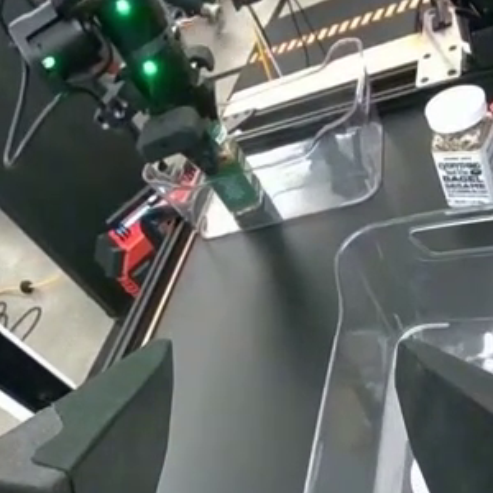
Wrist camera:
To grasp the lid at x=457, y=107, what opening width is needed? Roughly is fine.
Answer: I'd put it at 45 mm.
